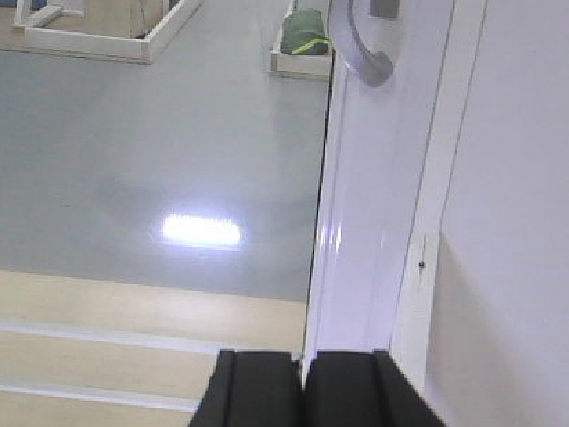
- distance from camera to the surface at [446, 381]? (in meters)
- 0.850 meters
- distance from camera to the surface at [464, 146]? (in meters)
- 0.705 meters
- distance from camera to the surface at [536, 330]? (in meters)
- 0.806 meters
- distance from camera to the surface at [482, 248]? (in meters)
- 0.759 meters
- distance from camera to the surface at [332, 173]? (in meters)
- 0.724 meters
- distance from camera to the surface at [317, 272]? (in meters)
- 0.786 meters
